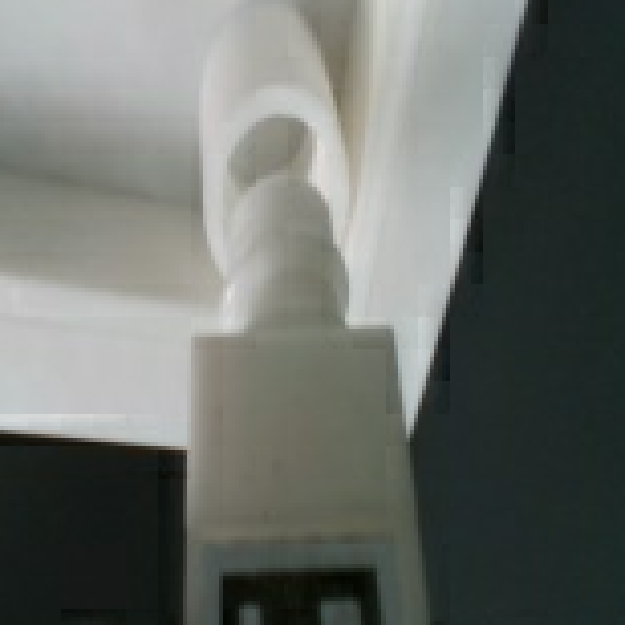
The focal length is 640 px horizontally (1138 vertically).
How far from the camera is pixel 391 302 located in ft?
0.515

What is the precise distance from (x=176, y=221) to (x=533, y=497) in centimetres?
14.4

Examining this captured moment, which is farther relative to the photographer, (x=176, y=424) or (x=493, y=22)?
(x=176, y=424)

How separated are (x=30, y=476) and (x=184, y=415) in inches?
2.67

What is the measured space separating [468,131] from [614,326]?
0.095 metres

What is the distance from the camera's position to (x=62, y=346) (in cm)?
14.5

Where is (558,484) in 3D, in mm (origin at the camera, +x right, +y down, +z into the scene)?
(87, 35, 235)

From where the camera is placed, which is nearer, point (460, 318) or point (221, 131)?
point (221, 131)

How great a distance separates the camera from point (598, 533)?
0.817ft

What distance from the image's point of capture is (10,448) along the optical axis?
0.188 meters

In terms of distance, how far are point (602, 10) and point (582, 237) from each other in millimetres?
40

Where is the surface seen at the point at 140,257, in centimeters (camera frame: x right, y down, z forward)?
(-4.2, -0.7, 15.2)

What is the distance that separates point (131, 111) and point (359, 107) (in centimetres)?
5.5

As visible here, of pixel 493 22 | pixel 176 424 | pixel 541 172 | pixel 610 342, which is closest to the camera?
pixel 493 22

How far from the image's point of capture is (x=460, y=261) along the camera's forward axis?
0.633ft

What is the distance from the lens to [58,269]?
0.143m

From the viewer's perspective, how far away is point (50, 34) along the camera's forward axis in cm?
14.5

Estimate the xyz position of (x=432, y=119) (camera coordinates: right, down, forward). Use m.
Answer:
(0.026, -0.023, 0.141)

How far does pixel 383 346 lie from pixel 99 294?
0.266 feet

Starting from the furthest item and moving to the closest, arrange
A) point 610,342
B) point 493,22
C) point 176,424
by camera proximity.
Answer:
point 610,342 → point 176,424 → point 493,22

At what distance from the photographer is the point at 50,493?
0.197 meters

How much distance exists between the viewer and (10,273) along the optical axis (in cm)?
13.9

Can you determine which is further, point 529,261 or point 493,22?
point 529,261
